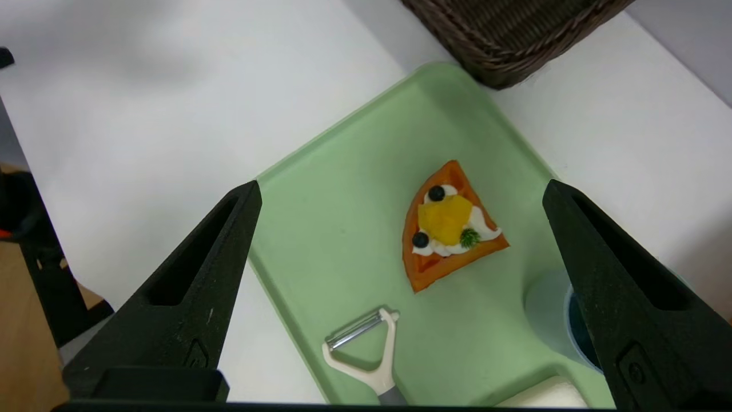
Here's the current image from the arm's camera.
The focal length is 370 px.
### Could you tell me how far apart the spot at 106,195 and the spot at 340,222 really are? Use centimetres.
The Euclidean distance from the spot at 106,195 to the spot at 340,222 measures 25.2 centimetres.

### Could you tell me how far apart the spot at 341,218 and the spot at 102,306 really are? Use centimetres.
The Euclidean distance from the spot at 341,218 to the spot at 102,306 measures 35.8 centimetres.

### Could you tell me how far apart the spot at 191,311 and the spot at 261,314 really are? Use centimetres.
The Euclidean distance from the spot at 191,311 to the spot at 261,314 measures 28.1 centimetres.

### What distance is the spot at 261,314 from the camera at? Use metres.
From the lens, the spot at 261,314 is about 0.335 metres away.

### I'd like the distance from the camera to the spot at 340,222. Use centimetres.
The estimated depth of the spot at 340,222 from the camera is 34.5 centimetres.

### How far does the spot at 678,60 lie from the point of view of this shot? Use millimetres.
Looking through the camera, the spot at 678,60 is about 343 millimetres away.

